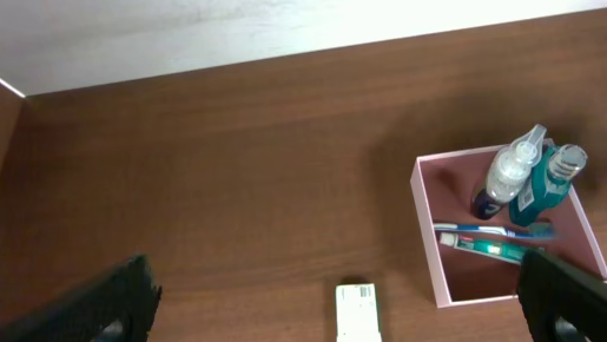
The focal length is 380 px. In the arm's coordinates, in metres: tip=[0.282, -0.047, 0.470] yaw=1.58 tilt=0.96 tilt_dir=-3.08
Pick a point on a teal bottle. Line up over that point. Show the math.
Teal bottle: pixel (543, 193)
Going straight down, the gripper lands at: (364, 331)
Error right in the picture ≈ 0.221 m
Error up in the picture ≈ 0.146 m
Picture right, in the arm's axes = (cos(yaw), sin(yaw)) = (cos(1.58), sin(1.58)) = (-0.009, 1.000)
Picture up, in the arm's axes = (-sin(yaw), cos(yaw)) = (-1.000, -0.009)
Move = error right × picture right + error up × picture up = 0.221 × (-0.009, 1.000) + 0.146 × (-1.000, -0.009) = (-0.148, 0.220) m
Goal = tip + move = (0.282, -0.047) + (-0.148, 0.220) = (0.134, 0.173) m
Distance to move = √((-0.148)² + 0.220²) = 0.265 m
Lined up before the move (within 0.02 m)? 0.265 ≥ 0.02, so no
